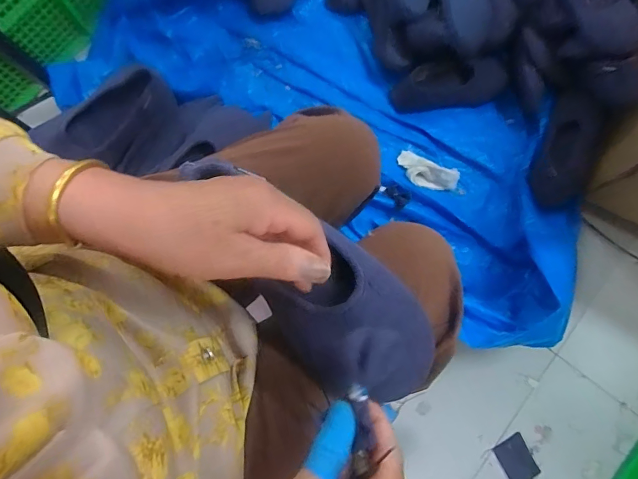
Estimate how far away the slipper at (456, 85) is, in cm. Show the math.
Edge pixels: (391, 90), (508, 79)
Physical size parallel to the image plane ~ 25.5 cm
Apparent size = sqrt((508 - 391)**2 + (90 - 79)**2) = 118 px
Focal length ~ 410 px
Distance from the camera = focal length * physical size / apparent size = 410 * 25.5 / 118 = 88.6 cm
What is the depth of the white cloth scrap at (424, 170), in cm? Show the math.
Edge pixels: (396, 160), (457, 184)
Physical size parallel to the image plane ~ 13.7 cm
Apparent size = sqrt((457 - 396)**2 + (184 - 160)**2) = 66 px
Distance from the camera = focal length * physical size / apparent size = 410 * 13.7 / 66 = 85.1 cm
